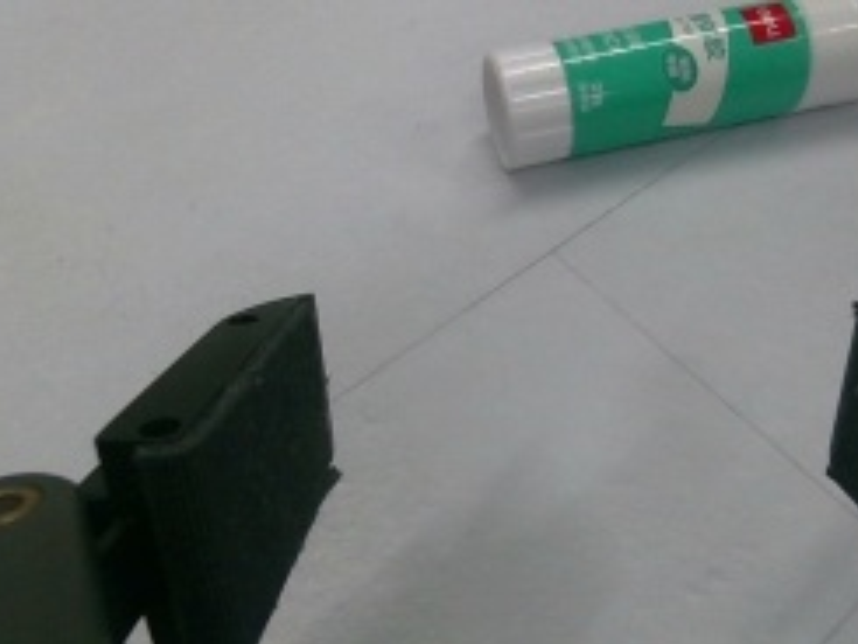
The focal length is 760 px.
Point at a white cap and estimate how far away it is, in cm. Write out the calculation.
Position in the image: (530, 110)
Opposite edges: (518, 50), (539, 164)
Size in pixels = sqrt((539 - 518)^2 + (164 - 50)^2) = 116 px
Physical size: about 2.4 cm
Depth = focal length * physical size / size in pixels = 760 * 2.4 / 116 = 15.7 cm
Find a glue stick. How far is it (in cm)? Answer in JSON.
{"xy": [660, 78], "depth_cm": 16.4}
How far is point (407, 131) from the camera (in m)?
0.183
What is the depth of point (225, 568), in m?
0.080
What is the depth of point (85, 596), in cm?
6.2
